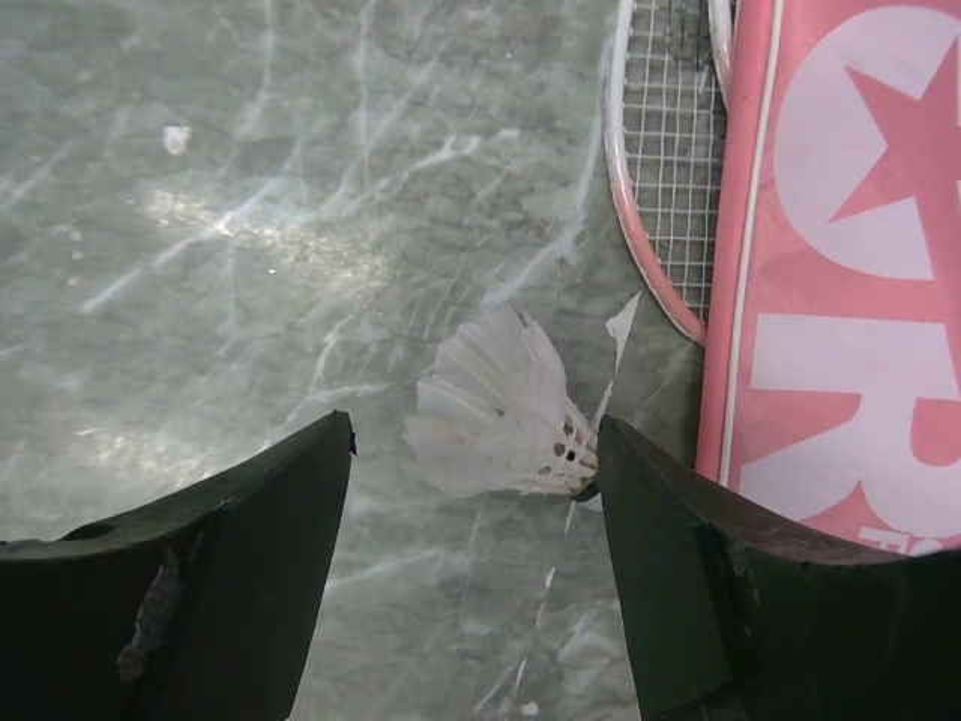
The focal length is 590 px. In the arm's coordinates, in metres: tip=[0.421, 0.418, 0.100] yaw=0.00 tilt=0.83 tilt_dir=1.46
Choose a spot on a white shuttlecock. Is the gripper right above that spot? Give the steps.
White shuttlecock: pixel (496, 427)
Going straight down, the gripper lands at: (460, 405)
Offset right in the picture ≈ 0.011 m
Offset up in the picture ≈ -0.005 m
Picture right, in the arm's axes = (cos(yaw), sin(yaw)) = (cos(0.00), sin(0.00)) = (1.000, 0.000)
Picture up, in the arm's axes = (-sin(yaw), cos(yaw)) = (0.000, 1.000)
Move = offset right * picture right + offset up * picture up = 0.011 * (1.000, 0.000) + (-0.005) * (0.000, 1.000) = (0.011, -0.005) m
New position = tip + move = (0.421, 0.418) + (0.011, -0.005) = (0.432, 0.413) m
Length of the move = sqrt(0.011^2 + (-0.005)^2) = 0.012 m
Lined up (within 0.02 m)? 0.012 < 0.02, so yes
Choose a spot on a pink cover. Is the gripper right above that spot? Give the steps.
Pink cover: pixel (832, 409)
Going straight down, the gripper lands at: (460, 405)
Offset right in the picture ≈ 0.135 m
Offset up in the picture ≈ -0.003 m
Picture right, in the arm's axes = (cos(yaw), sin(yaw)) = (cos(0.00), sin(0.00)) = (1.000, 0.000)
Picture up, in the arm's axes = (-sin(yaw), cos(yaw)) = (0.000, 1.000)
Move = offset right * picture right + offset up * picture up = 0.135 * (1.000, 0.000) + (-0.003) * (0.000, 1.000) = (0.135, -0.003) m
New position = tip + move = (0.421, 0.418) + (0.135, -0.003) = (0.556, 0.415) m
Length of the move = sqrt(0.135^2 + (-0.003)^2) = 0.135 m
Lined up (within 0.02 m)? 0.135 >= 0.02, so no
